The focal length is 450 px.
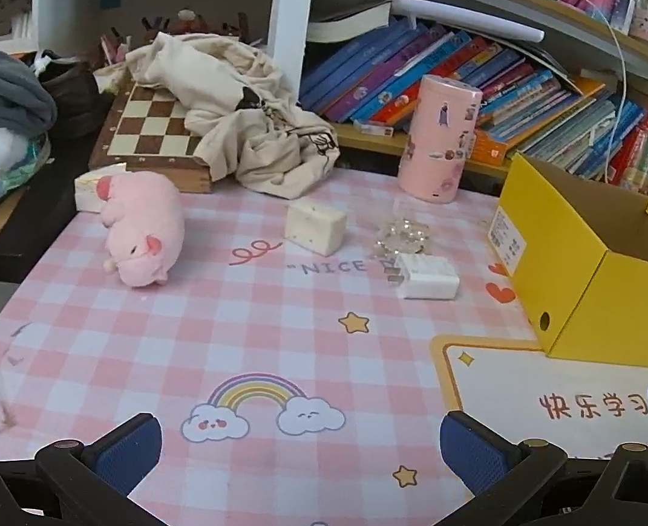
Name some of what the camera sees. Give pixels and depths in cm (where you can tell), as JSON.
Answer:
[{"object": "yellow cardboard box", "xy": [622, 278], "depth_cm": 31.9}, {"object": "white charger plug", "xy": [425, 278], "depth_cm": 40.1}, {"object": "clear crinkly wrapper", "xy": [401, 236]}, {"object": "chessboard", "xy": [156, 127], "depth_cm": 50.1}, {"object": "pink plush pig", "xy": [141, 236], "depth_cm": 33.9}, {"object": "cream cheese-shaped block", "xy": [316, 227], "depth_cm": 43.5}]

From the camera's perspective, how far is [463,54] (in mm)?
641

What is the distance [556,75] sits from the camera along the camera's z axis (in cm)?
65.1

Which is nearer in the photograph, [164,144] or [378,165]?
[164,144]

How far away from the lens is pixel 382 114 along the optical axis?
27.28 inches

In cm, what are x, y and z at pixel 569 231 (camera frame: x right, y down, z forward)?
(22.0, -3.3, 36.5)

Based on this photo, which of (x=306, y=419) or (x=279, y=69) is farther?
(x=279, y=69)

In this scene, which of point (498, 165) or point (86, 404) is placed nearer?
point (86, 404)

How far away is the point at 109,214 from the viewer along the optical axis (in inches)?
13.68

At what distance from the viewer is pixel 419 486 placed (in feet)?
0.822

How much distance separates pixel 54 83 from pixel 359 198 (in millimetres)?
411

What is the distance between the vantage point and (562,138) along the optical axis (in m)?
0.707

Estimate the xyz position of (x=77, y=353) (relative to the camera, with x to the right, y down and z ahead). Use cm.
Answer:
(-18.1, 6.3, 29.1)

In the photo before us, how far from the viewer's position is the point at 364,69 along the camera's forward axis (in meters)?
0.656

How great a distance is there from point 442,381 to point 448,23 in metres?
0.556

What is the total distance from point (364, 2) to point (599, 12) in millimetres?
420

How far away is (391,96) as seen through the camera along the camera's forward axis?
2.219 feet

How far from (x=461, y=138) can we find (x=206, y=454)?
1.586ft
